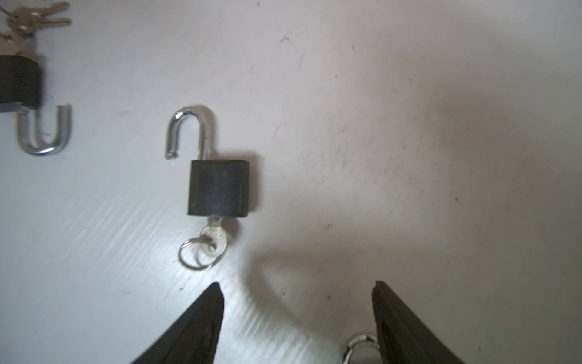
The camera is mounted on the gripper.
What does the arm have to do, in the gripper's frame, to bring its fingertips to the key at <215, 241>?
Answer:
Left: 5 cm, then up: 0 cm, then forward: 3 cm
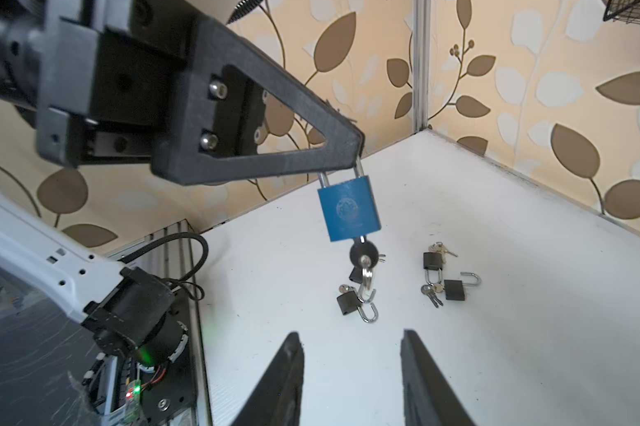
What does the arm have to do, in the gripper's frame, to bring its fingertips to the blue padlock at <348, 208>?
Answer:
Left: 0 cm, then up: 2 cm, then forward: 5 cm
